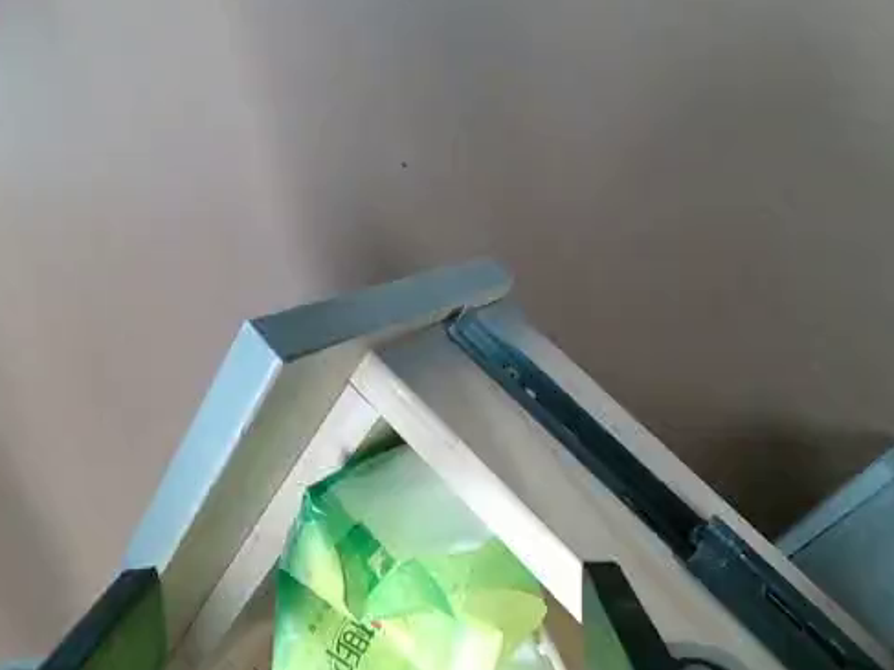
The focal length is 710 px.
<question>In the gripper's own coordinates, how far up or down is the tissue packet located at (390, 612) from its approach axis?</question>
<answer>down: 4.0 cm</answer>
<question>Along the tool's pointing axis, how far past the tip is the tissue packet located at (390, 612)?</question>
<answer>5.6 cm</answer>
